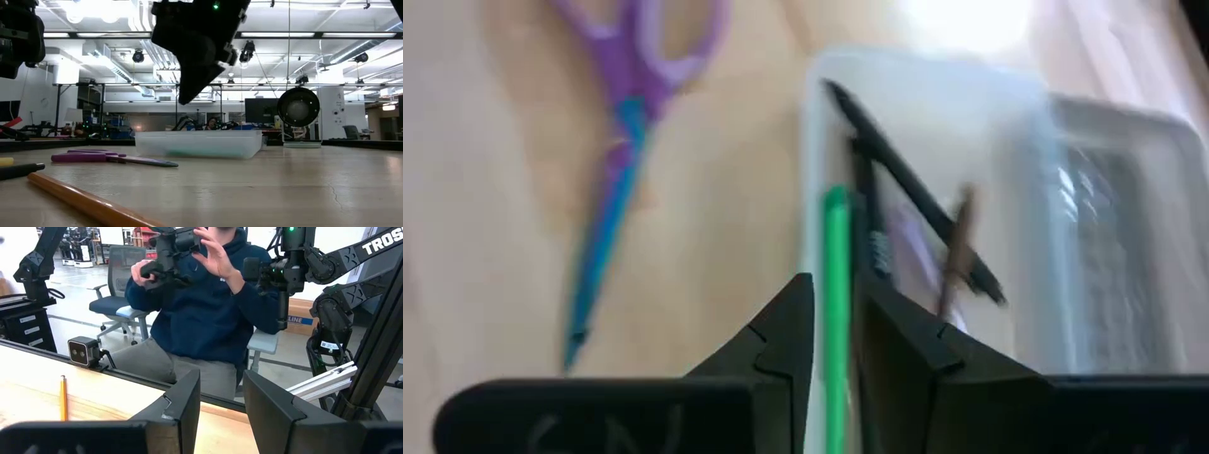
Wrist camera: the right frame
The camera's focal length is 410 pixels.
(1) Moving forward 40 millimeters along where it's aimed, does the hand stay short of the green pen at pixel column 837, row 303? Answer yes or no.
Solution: Yes
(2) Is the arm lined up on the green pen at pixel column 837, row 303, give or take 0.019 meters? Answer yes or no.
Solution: No
